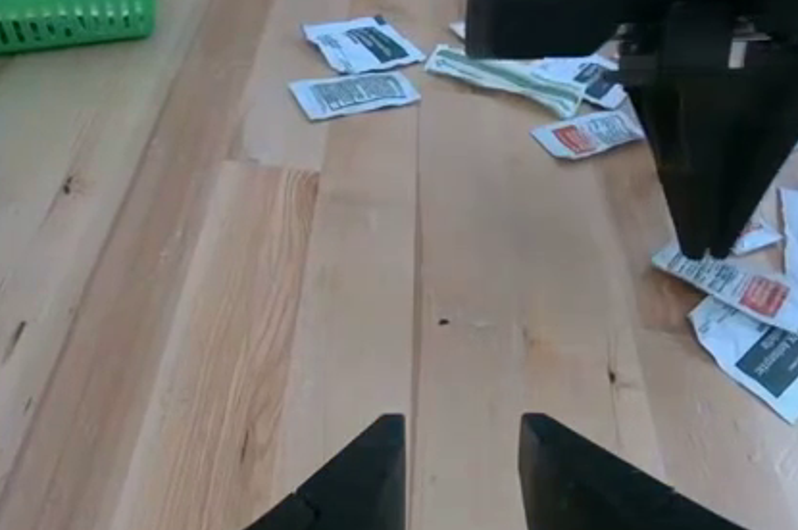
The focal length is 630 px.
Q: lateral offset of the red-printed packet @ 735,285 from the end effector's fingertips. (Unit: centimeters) right by 13
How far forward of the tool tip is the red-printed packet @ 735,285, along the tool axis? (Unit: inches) 7
